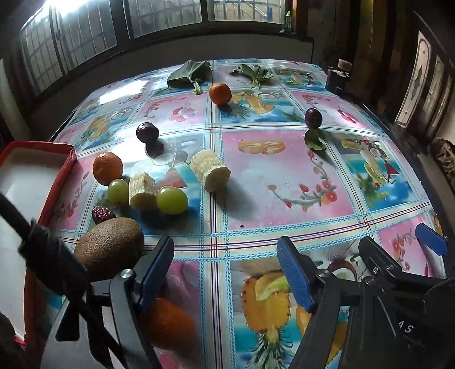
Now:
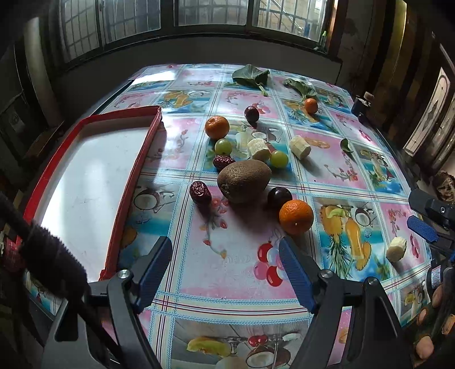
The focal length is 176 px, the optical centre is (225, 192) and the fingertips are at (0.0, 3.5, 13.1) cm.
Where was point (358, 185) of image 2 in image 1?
[337, 210]
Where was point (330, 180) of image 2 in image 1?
[276, 216]
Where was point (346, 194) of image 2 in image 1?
[310, 237]
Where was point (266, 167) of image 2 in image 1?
[133, 227]
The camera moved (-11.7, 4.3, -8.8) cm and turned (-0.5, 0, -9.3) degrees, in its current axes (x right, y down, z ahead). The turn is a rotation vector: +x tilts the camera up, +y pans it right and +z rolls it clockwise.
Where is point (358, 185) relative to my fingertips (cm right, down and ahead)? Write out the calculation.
Same point in image 1: (337, 210)
Lens distortion: too large to triangulate
Depth by eye ≈ 22.7 cm
Right of the camera ≈ 21.6 cm
Down from the camera ≈ -1.1 cm
From the fingertips = (right, down, depth) − fingertips = (21.6, -1.1, 22.7) − (0.0, 3.5, 13.1) = (21.6, -4.6, 9.6) cm
Between the fingers? no
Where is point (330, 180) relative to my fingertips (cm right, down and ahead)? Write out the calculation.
Same point in image 1: (276, 216)
Lens distortion: too large to triangulate
Depth by eye ≈ 22.8 cm
Right of the camera ≈ 15.6 cm
Down from the camera ≈ -1.8 cm
From the fingertips = (right, down, depth) − fingertips = (15.6, -1.8, 22.8) − (0.0, 3.5, 13.1) = (15.6, -5.3, 9.7) cm
Between the fingers? no
